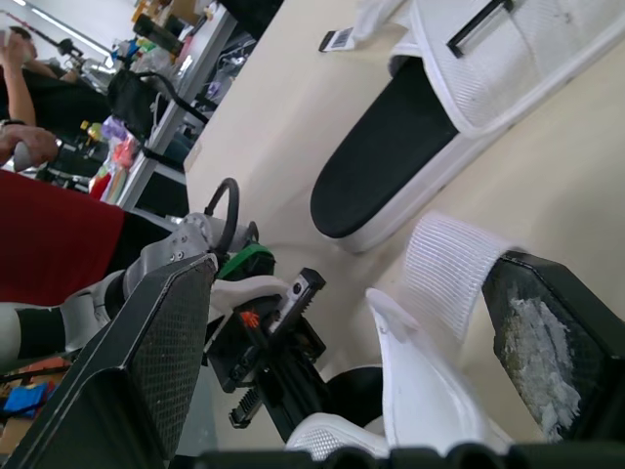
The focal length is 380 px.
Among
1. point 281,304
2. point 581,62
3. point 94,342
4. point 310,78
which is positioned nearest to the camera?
point 94,342

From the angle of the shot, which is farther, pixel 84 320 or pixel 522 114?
pixel 84 320

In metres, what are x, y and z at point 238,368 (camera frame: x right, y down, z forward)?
(-0.042, 0.073, 0.211)

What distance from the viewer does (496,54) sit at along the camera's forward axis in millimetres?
169

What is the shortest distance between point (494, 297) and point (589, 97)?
14.6 centimetres

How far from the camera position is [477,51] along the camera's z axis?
173 millimetres

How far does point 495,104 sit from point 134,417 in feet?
0.608

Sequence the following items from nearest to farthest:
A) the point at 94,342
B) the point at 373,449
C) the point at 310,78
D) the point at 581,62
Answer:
1. the point at 94,342
2. the point at 373,449
3. the point at 581,62
4. the point at 310,78

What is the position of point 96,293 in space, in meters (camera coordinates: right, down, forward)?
(-0.200, 0.052, 0.345)

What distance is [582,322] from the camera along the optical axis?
6.1 cm

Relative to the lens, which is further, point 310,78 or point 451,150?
point 310,78

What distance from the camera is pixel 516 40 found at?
165mm

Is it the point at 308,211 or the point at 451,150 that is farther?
the point at 308,211

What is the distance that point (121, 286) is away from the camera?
1.066ft

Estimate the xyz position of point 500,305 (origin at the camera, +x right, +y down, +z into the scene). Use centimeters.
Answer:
(4.2, 1.5, 8.5)

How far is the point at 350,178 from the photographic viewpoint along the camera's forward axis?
25.5 cm

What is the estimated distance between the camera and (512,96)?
0.568ft

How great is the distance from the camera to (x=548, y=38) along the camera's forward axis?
160 millimetres

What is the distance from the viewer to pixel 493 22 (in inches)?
6.66

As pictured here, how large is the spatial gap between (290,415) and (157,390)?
0.140 metres

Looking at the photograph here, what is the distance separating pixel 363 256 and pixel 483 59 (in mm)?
129

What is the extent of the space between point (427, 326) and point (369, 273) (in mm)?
132

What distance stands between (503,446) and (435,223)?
57mm
